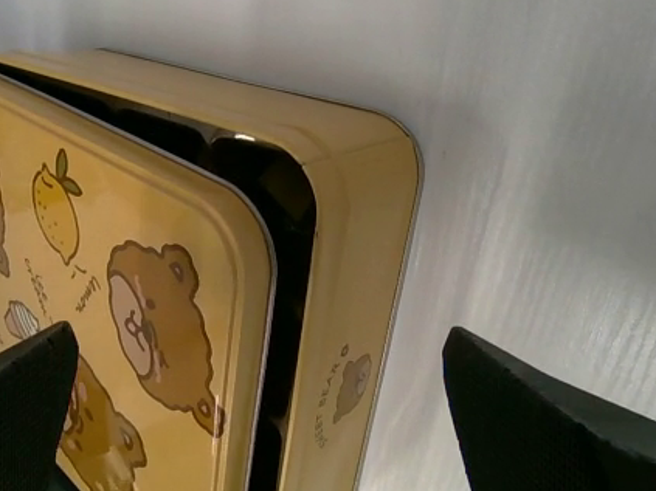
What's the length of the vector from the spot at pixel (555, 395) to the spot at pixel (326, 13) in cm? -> 14.8
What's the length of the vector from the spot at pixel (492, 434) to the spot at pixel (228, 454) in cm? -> 8.9
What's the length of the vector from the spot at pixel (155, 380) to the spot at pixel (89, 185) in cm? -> 6.5
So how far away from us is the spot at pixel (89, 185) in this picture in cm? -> 18.2
